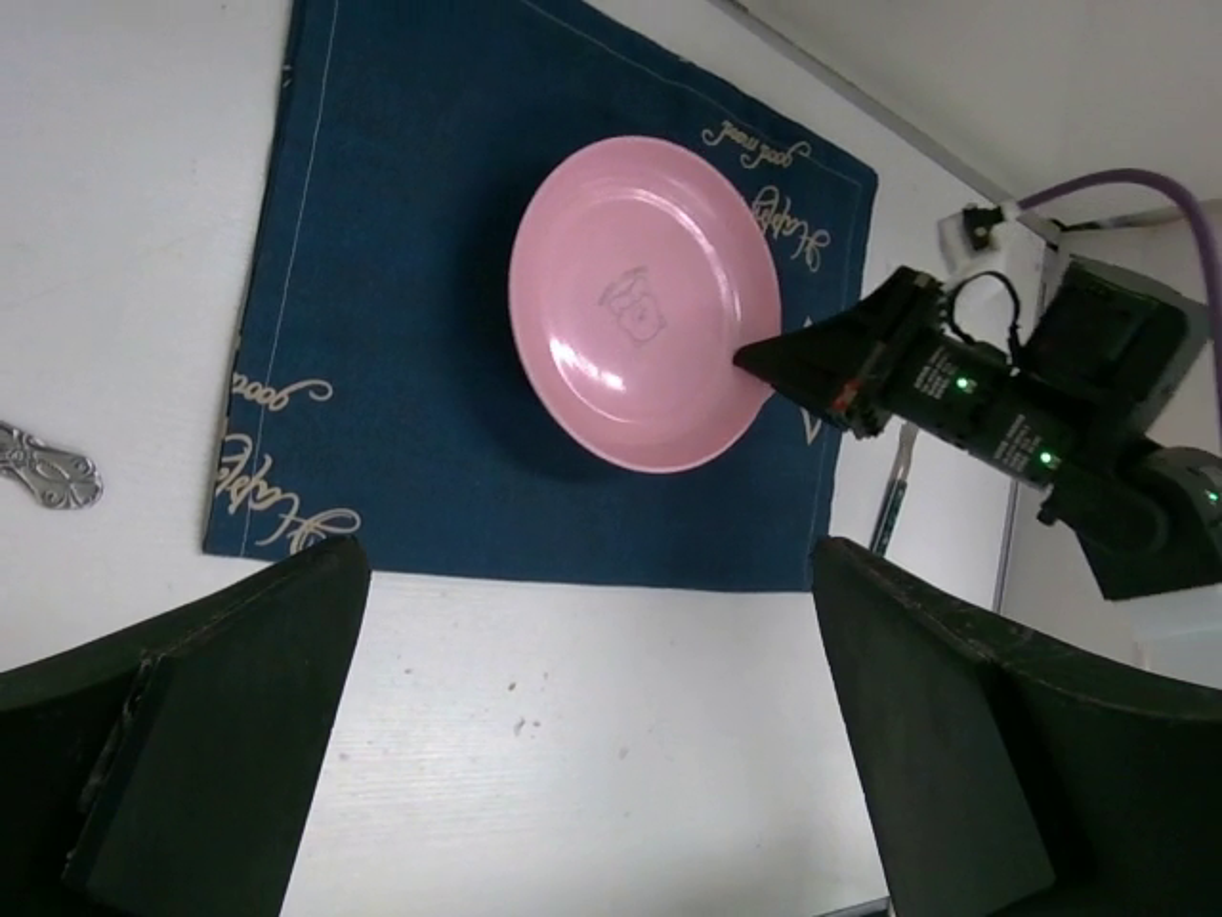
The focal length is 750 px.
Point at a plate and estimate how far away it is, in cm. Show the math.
Pixel: (642, 276)
Endpoints: (645, 138), (645, 470)
Apparent span = 470 − 138 = 332 px
Actual span ≈ 21.2 cm
Depth = focal length × actual span ÷ apparent span = 750 × 21.2 ÷ 332 = 47.9 cm
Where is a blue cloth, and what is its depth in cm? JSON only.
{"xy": [388, 421], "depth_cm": 41.3}
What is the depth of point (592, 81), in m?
0.475
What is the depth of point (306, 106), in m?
0.379
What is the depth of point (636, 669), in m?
0.528
